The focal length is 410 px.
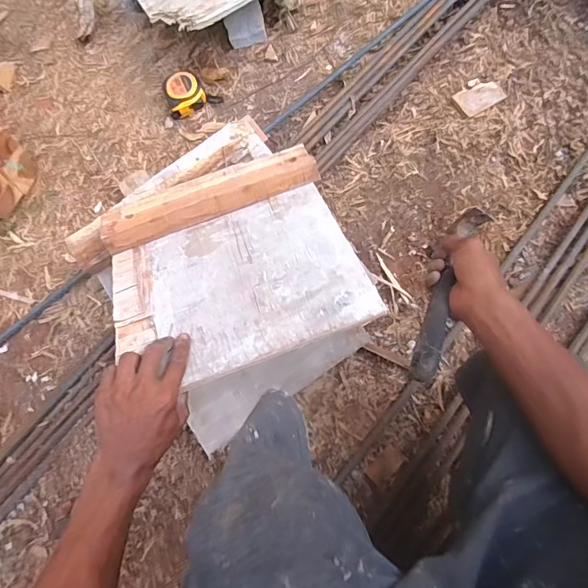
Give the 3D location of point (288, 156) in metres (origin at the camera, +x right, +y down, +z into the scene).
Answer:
(-0.006, -0.201, 0.588)

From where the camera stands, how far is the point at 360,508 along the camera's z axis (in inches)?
24.42

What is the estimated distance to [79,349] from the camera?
702 millimetres

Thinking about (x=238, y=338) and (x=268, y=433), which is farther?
(x=238, y=338)

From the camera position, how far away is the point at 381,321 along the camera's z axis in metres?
0.678

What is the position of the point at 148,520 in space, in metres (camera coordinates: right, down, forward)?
(-0.212, 0.333, 0.635)

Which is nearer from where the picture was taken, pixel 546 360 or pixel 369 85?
pixel 546 360

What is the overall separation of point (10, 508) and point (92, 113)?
70.8 centimetres

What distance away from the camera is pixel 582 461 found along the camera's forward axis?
33.7 centimetres

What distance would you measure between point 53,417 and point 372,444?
499 mm

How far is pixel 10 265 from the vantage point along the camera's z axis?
30.29 inches

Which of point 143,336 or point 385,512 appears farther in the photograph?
point 385,512

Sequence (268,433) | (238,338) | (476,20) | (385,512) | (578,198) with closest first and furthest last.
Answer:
(268,433) < (238,338) < (385,512) < (578,198) < (476,20)

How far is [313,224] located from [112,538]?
0.390 m

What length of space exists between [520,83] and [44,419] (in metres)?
1.018

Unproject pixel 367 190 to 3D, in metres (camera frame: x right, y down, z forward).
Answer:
(0.137, -0.190, 0.738)

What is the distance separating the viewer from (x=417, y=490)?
617mm

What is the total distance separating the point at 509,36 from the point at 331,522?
2.985 ft

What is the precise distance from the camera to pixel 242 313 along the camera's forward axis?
476mm

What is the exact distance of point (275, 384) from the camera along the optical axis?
0.647 m

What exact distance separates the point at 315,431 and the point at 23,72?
3.039 ft

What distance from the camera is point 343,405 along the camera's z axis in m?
0.647

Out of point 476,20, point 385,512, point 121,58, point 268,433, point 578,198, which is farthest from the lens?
point 121,58
